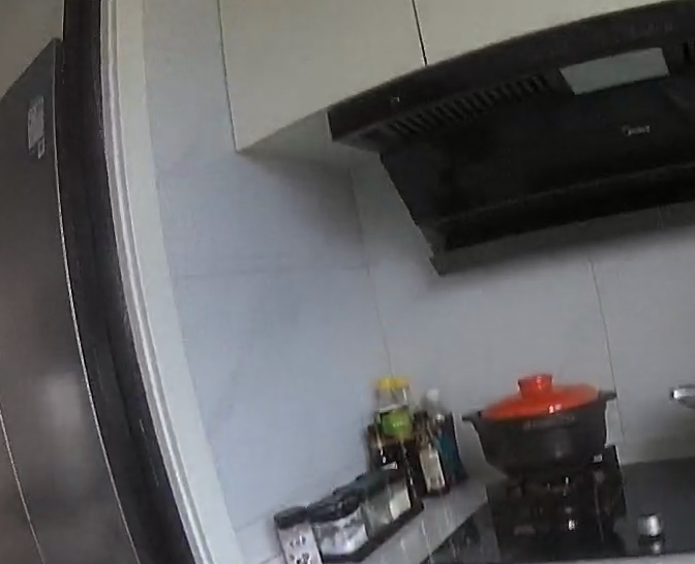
Tell me the distance from the viewpoint to pixel (125, 176). The camera is separated from pixel (125, 176) by 0.92 metres.
Find the distance between pixel (584, 528) and pixel (125, 176). The actual distance between pixel (584, 528) and pixel (125, 176) is close to 0.86 metres.
Looking at this photo, what's the depth of pixel (319, 352)? The camera is separated from pixel (319, 352) by 1.21 metres.
Which would the camera see as farther away: pixel (584, 528) or pixel (33, 380)? When pixel (584, 528) and pixel (33, 380) are compared by camera distance, the farther is pixel (33, 380).
Could you estimate how far pixel (564, 304) is from the camera? Seen from the camera, pixel (564, 304) lies at a depth of 1.20 metres.
